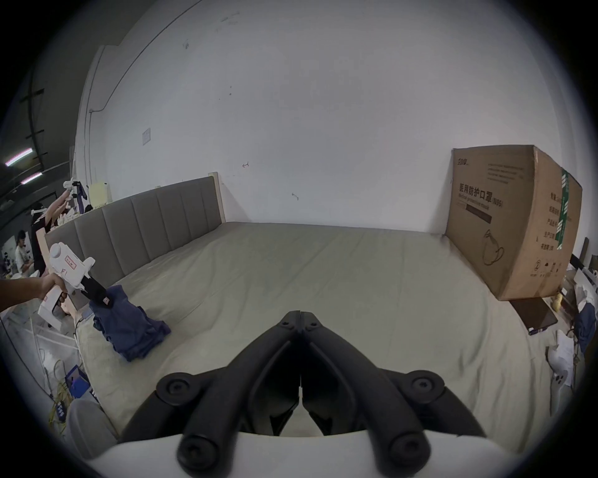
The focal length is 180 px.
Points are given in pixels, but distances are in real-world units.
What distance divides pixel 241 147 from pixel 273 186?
35.4 cm

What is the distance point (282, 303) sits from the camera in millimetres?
447

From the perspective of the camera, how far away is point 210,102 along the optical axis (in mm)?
939

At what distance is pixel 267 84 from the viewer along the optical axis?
0.805m

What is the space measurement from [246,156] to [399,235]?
103.1cm

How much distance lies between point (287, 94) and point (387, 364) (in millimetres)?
1240

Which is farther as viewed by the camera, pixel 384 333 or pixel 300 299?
pixel 300 299

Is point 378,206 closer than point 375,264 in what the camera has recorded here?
No

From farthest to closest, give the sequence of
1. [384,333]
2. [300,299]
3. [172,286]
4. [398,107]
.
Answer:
[398,107], [172,286], [300,299], [384,333]

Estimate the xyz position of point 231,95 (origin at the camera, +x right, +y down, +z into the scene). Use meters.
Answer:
(-0.455, -0.980, 0.885)

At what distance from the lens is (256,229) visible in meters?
1.026

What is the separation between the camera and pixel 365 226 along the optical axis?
982 millimetres

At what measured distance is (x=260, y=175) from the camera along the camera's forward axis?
106.7cm

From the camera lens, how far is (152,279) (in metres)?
0.555

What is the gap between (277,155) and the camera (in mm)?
983

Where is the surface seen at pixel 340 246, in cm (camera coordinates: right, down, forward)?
(18.1, 2.9, 75.7)

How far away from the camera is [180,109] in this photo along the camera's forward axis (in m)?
1.017

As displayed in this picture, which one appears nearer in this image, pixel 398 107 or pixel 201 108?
pixel 398 107

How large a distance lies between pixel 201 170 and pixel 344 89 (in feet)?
3.748

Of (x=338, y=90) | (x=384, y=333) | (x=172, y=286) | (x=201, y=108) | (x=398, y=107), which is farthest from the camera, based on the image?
(x=201, y=108)

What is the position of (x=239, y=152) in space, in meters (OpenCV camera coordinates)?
(-0.393, -0.575, 1.045)

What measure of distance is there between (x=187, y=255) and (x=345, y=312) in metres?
0.752

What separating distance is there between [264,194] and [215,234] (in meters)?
0.407
